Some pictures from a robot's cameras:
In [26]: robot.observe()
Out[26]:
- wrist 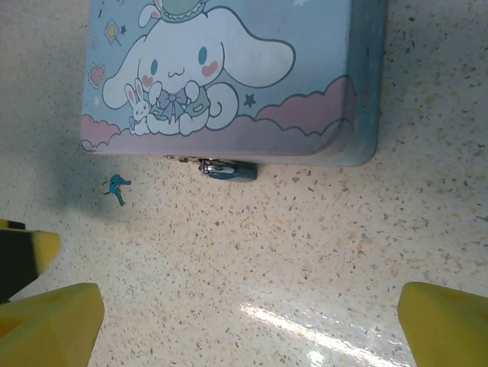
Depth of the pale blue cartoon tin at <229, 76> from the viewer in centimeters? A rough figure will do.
13 cm
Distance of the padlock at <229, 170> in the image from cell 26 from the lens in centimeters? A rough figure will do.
18 cm
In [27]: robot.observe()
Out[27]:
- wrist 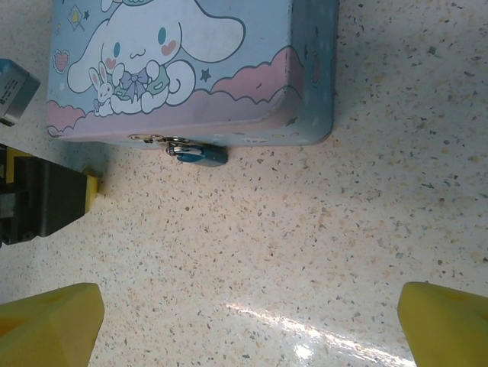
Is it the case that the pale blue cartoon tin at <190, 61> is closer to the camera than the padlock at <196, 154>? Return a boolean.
true
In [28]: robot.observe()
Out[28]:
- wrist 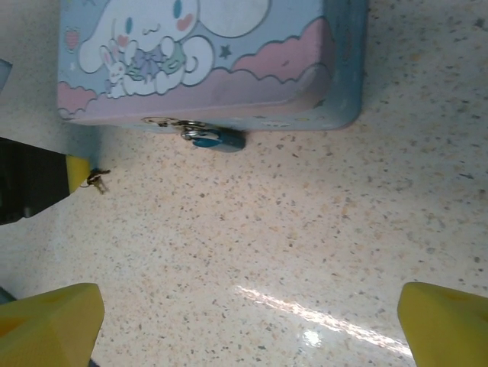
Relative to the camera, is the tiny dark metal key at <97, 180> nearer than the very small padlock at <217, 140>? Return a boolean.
false
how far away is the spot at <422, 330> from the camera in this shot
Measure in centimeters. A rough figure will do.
8 cm
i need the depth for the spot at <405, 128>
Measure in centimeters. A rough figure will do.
15 cm
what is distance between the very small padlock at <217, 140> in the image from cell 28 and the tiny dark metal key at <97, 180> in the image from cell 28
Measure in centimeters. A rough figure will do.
18 cm
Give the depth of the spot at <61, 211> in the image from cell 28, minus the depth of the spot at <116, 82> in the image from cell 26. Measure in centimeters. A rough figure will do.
16 cm
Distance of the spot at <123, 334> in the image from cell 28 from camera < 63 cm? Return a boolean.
true
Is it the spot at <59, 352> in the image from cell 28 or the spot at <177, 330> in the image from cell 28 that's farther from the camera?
the spot at <177, 330> in the image from cell 28
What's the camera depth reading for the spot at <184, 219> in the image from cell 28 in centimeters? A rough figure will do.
23 cm
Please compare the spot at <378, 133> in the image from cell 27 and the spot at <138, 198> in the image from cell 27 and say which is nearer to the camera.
the spot at <378, 133> in the image from cell 27
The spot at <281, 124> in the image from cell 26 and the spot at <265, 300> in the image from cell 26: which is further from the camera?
the spot at <265, 300> in the image from cell 26
